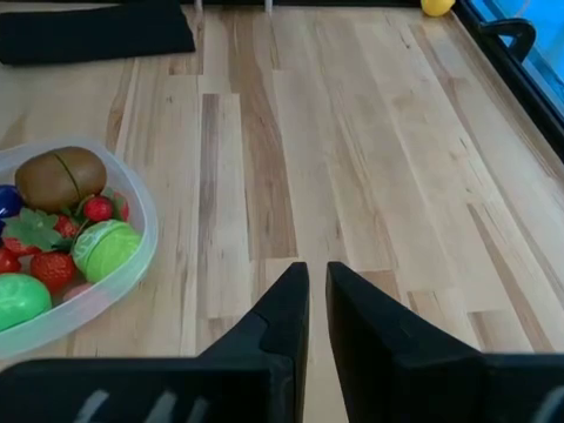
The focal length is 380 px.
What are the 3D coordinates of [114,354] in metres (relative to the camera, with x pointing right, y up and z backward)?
(-0.123, -0.105, -0.279)

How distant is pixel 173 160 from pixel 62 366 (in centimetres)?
38.0

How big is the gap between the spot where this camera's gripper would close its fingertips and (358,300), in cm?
3.1

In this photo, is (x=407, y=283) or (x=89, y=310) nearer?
(x=89, y=310)

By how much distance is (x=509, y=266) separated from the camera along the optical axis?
0.343m

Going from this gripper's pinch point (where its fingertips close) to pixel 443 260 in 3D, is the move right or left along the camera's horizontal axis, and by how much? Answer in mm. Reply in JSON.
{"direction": "right", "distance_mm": 135}

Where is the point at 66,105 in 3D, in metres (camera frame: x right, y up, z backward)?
(-0.248, 0.122, -0.438)

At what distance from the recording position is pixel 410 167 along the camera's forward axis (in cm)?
41.2

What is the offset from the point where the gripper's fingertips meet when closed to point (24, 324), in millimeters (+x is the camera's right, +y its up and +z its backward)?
(-172, -51, -126)

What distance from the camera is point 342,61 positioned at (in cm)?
52.4

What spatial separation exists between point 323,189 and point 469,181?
16.0cm

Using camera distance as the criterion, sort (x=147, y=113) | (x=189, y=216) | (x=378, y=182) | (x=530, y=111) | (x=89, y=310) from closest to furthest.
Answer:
(x=89, y=310)
(x=189, y=216)
(x=378, y=182)
(x=147, y=113)
(x=530, y=111)

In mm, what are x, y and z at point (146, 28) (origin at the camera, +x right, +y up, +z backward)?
(-183, 246, -513)

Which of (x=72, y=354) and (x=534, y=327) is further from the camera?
(x=534, y=327)

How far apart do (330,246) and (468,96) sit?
308 millimetres

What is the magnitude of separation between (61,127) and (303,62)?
1.015 feet

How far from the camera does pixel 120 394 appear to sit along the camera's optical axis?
0.116 feet

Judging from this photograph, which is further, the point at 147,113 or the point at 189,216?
the point at 147,113

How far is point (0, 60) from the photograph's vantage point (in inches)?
18.13

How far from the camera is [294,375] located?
57 mm

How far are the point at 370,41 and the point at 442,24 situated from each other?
14.5cm

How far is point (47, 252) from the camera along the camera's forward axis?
0.920 feet

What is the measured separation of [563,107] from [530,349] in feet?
1.090

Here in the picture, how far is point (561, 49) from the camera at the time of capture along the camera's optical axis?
7.847 ft

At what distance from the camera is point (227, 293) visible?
31.3 centimetres

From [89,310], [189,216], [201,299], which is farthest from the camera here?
[189,216]

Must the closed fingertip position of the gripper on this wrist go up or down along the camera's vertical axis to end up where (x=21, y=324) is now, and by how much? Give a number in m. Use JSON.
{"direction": "down", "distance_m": 0.051}
